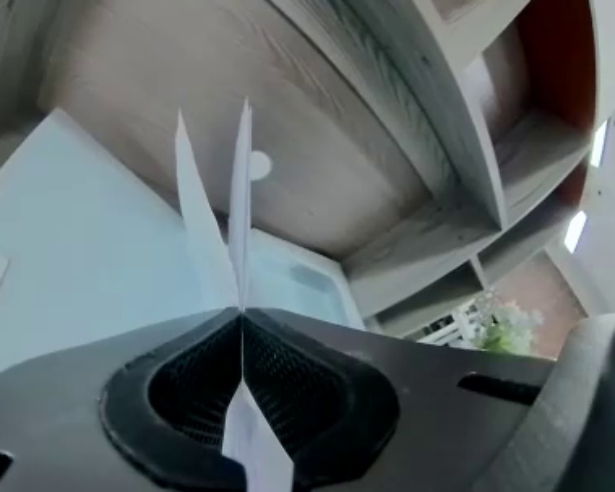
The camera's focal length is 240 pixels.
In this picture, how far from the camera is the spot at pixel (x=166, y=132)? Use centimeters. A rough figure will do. 24 cm
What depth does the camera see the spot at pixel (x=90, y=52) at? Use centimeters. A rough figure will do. 14 cm
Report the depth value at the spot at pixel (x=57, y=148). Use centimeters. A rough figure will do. 12 cm
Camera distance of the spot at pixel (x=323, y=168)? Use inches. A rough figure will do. 14 in
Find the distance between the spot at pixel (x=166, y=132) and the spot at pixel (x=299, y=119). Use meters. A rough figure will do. 0.17 m
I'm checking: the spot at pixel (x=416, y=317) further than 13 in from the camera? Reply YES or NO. YES
